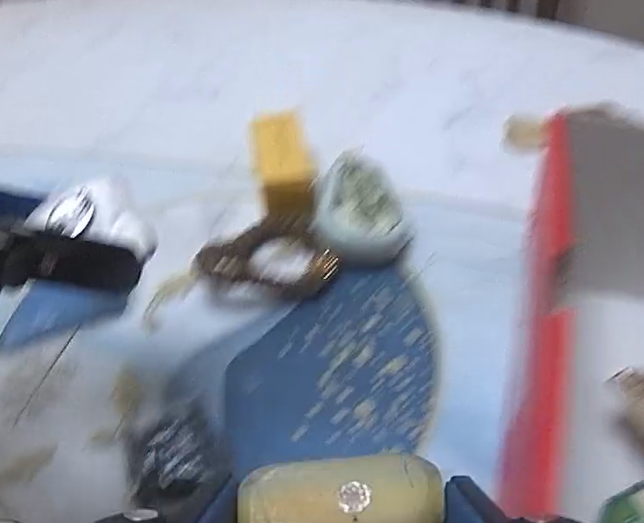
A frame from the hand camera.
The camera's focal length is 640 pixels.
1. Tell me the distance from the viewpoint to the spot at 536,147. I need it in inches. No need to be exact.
17
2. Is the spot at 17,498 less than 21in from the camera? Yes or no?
yes
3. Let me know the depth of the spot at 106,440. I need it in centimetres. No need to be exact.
29
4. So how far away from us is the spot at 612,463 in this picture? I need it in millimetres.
264
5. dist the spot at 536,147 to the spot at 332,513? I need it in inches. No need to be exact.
14
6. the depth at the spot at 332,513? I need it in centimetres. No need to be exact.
13
